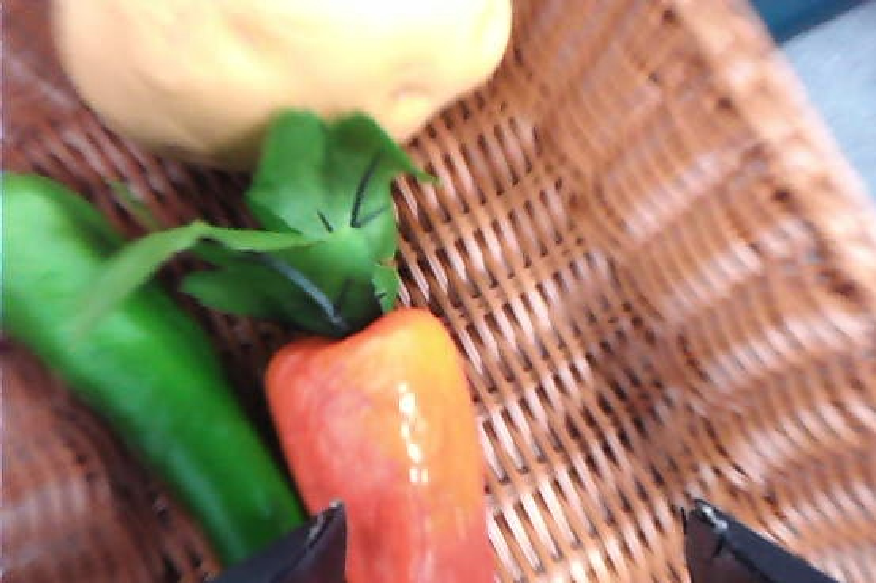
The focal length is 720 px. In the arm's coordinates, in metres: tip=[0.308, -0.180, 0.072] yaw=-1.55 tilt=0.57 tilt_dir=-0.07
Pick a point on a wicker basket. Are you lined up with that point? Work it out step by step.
Wicker basket: pixel (664, 317)
Spot straight below the gripper: (507, 528)
Offset right in the picture ≈ 0.041 m
Offset up in the picture ≈ 0.054 m
Picture right, in the arm's axes = (cos(yaw), sin(yaw)) = (cos(-1.55), sin(-1.55)) = (0.021, -1.000)
Picture up, in the arm's axes = (-sin(yaw), cos(yaw)) = (1.000, 0.021)
Move = offset right × picture right + offset up × picture up = 0.041 × (0.021, -1.000) + 0.054 × (1.000, 0.021) = (0.055, -0.040) m
New position = tip + move = (0.308, -0.180) + (0.055, -0.040) = (0.363, -0.220) m
Distance to move = √(0.055² + (-0.040)²) = 0.068 m
Lined up (within 0.02 m)? 0.068 ≥ 0.02, so no
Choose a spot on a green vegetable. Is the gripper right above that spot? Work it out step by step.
Green vegetable: pixel (141, 381)
Spot straight below the gripper: (507, 528)
Offset right in the picture ≈ -0.076 m
Offset up in the picture ≈ 0.031 m
Picture right, in the arm's axes = (cos(yaw), sin(yaw)) = (cos(-1.55), sin(-1.55)) = (0.021, -1.000)
Picture up, in the arm's axes = (-sin(yaw), cos(yaw)) = (1.000, 0.021)
Move = offset right × picture right + offset up × picture up = -0.076 × (0.021, -1.000) + 0.031 × (1.000, 0.021) = (0.029, 0.077) m
New position = tip + move = (0.308, -0.180) + (0.029, 0.077) = (0.337, -0.103) m
Distance to move = √(0.029² + 0.077²) = 0.082 m
Lined up (within 0.02 m)? 0.082 ≥ 0.02, so no
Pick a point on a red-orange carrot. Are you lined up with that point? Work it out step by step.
Red-orange carrot: pixel (398, 525)
Spot straight below the gripper: (507, 528)
Offset right in the picture ≈ -0.023 m
Offset up in the picture ≈ 0.000 m
Picture right, in the arm's axes = (cos(yaw), sin(yaw)) = (cos(-1.55), sin(-1.55)) = (0.021, -1.000)
Picture up, in the arm's axes = (-sin(yaw), cos(yaw)) = (1.000, 0.021)
Move = offset right × picture right + offset up × picture up = -0.023 × (0.021, -1.000) + 0.000 × (1.000, 0.021) = (0.000, 0.023) m
New position = tip + move = (0.308, -0.180) + (0.000, 0.023) = (0.308, -0.157) m
Distance to move = √(0.000² + 0.023²) = 0.023 m
Lined up (within 0.02 m)? 0.023 ≥ 0.02, so no
